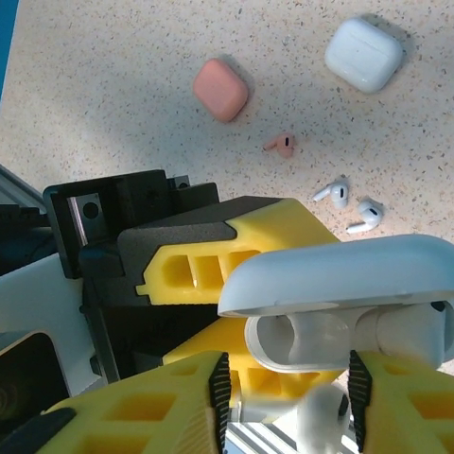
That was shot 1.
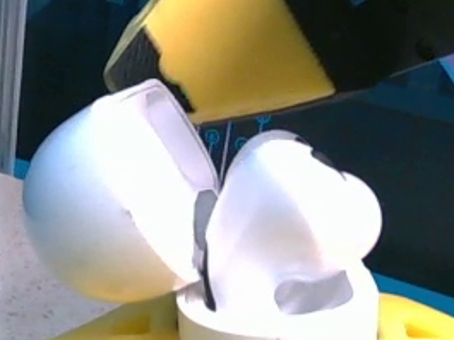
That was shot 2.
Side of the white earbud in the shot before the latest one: right.
